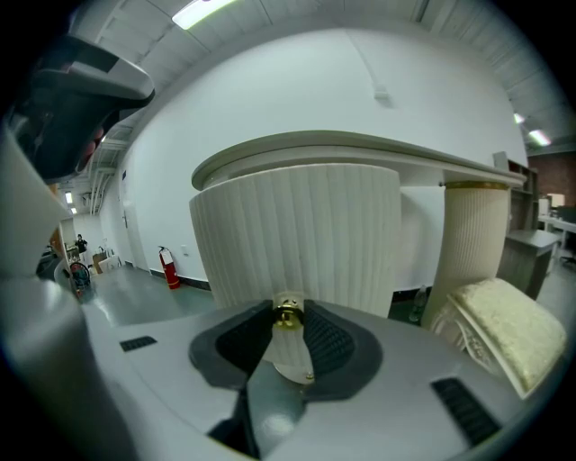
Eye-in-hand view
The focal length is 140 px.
Where along the depth axis is the spot at pixel (325, 140), counting from the camera?
=> 13.9 cm.
Compared with the spot at pixel (400, 270), is the spot at pixel (186, 155) closer to the camera?
=> No.
If I drew a straight line from the spot at pixel (282, 211) to the spot at pixel (400, 270), how long would it be?
=> 92.4 cm.
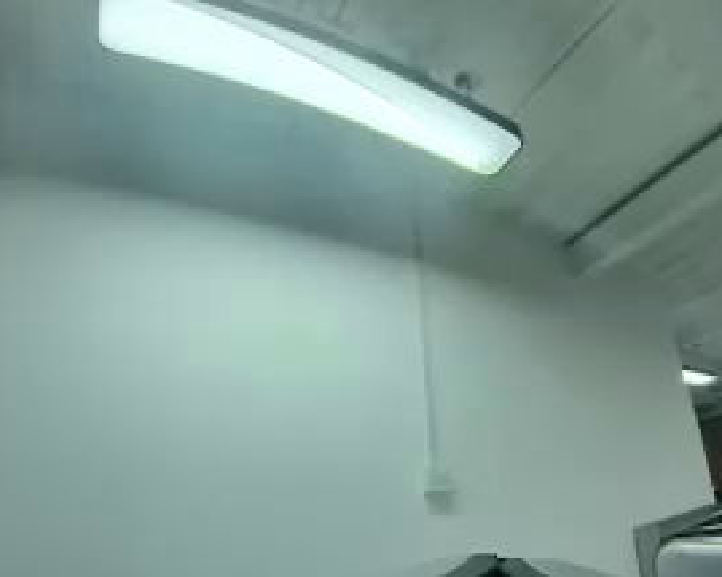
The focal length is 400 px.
Where along the depth axis is the spot at pixel (272, 422), counting from the camera?
=> 112.8 cm.
Compared with the spot at pixel (336, 207), is the spot at pixel (701, 258) closer to the camera?
=> No.
If I drew a straight line from the spot at pixel (535, 492) to the spot at pixel (701, 258), how long would it be?
=> 203.4 cm.
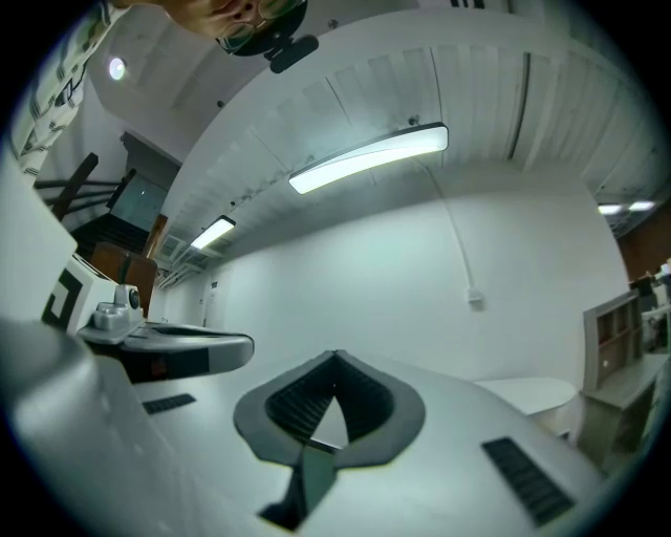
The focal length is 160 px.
Where along the depth axis is the spot at pixel (257, 359), counting from the camera?
=> 150.6 cm.
Compared with the spot at pixel (288, 334), is the spot at pixel (403, 287) closer to the camera?
=> Yes.
If I drew a straight line from the spot at pixel (452, 151) to the spot at pixel (257, 359), how long would it be?
=> 291.0 cm.
